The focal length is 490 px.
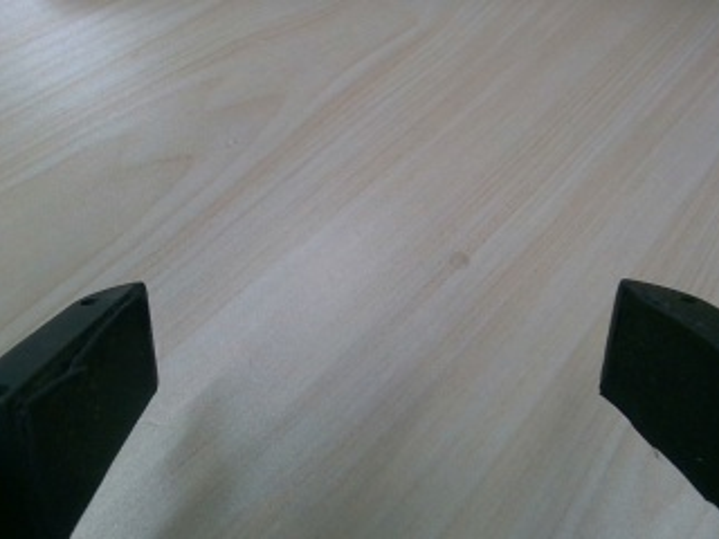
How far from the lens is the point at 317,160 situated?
16.3 cm

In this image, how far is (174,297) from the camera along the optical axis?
0.443ft

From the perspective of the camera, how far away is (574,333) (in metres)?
0.149

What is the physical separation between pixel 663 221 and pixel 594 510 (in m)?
0.101

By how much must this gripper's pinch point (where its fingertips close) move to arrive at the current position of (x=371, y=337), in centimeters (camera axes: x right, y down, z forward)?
(0.0, 1.3, 2.6)

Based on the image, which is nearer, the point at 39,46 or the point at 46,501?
the point at 46,501

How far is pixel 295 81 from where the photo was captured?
6.98 inches

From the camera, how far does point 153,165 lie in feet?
0.501

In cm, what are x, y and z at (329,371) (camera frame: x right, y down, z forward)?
(-0.8, 2.8, 13.3)

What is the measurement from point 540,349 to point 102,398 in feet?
0.386

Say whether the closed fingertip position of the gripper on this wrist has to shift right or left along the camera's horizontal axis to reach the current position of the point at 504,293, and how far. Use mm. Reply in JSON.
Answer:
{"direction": "right", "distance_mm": 41}

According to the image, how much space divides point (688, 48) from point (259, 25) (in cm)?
18.4

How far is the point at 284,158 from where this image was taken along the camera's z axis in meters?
0.162

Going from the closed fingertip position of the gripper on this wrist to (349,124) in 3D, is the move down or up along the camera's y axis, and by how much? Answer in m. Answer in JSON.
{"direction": "up", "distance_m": 0.058}

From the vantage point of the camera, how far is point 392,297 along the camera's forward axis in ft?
0.477

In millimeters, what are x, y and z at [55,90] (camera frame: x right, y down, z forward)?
(-105, -62, 160)

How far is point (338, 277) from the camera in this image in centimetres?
14.5

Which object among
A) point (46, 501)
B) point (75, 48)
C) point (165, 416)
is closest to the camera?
point (46, 501)

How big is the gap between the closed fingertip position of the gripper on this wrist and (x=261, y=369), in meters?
0.040

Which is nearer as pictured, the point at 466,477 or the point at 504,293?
the point at 466,477

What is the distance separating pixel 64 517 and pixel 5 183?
121 millimetres

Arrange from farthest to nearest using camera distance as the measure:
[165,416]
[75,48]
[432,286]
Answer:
[75,48] → [432,286] → [165,416]

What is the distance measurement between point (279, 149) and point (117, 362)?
0.103 m

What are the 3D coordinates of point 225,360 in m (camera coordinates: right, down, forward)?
(-0.036, 0.025, 0.130)

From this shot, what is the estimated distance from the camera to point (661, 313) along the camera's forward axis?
0.081m

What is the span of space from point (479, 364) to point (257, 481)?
0.223 feet

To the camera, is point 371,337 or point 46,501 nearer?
point 46,501
